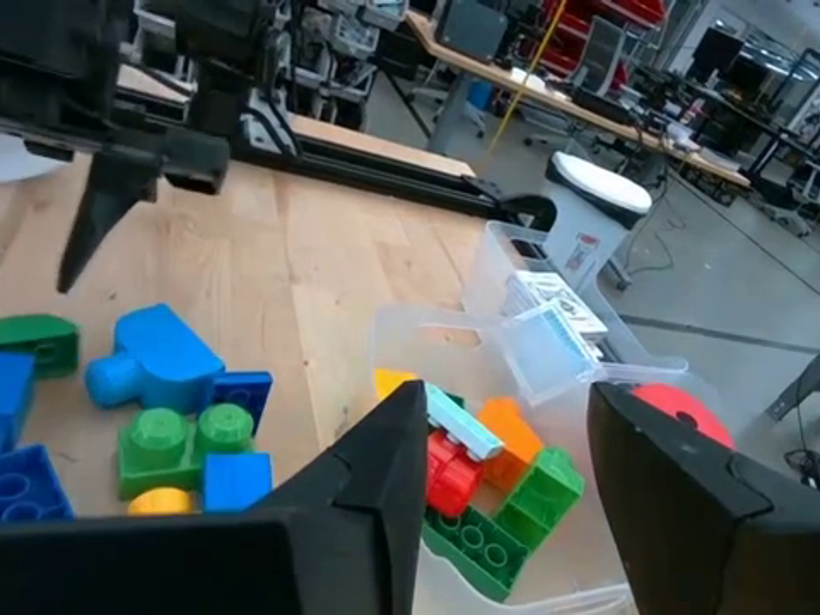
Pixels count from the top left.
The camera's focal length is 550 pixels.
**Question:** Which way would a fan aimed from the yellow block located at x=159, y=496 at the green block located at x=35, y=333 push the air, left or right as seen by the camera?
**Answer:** left

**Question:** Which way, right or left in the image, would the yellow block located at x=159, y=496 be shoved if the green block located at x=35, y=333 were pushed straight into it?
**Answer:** right

